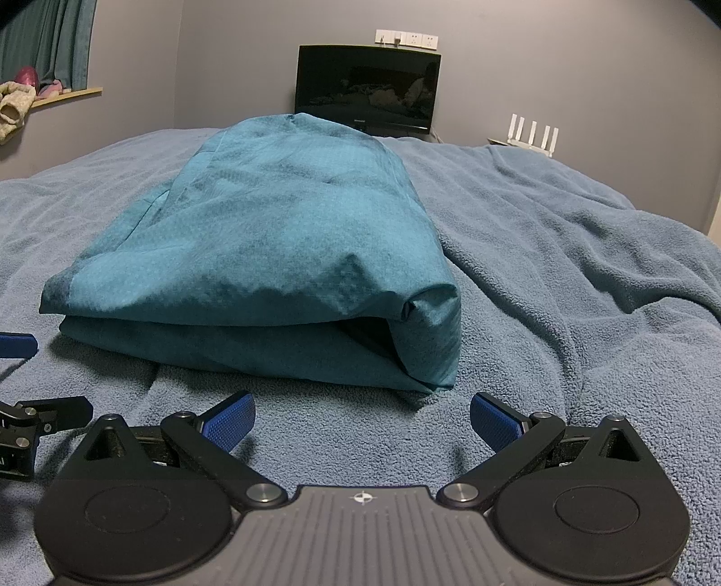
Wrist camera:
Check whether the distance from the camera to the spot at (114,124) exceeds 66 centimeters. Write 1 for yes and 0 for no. 1
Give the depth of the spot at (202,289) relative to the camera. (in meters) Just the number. 0.159
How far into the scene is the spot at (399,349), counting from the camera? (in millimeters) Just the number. 184
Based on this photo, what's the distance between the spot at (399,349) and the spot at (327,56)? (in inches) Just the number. 79.0
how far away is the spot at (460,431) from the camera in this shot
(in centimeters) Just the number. 17.1
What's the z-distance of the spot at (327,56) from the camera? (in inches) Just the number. 59.9
